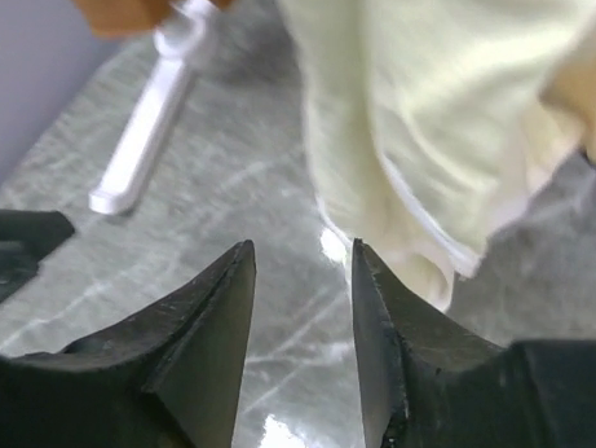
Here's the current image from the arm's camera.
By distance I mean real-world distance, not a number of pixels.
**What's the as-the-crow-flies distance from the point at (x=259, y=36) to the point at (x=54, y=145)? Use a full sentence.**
The segment joining the point at (x=259, y=36) and the point at (x=54, y=145) has a length of 24.1 centimetres.

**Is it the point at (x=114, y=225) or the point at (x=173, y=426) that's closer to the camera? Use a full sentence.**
Comparing the point at (x=114, y=225) with the point at (x=173, y=426), the nearer to the camera is the point at (x=173, y=426).

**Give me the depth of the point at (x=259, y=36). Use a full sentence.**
The distance from the camera to the point at (x=259, y=36) comes out to 48.7 centimetres.

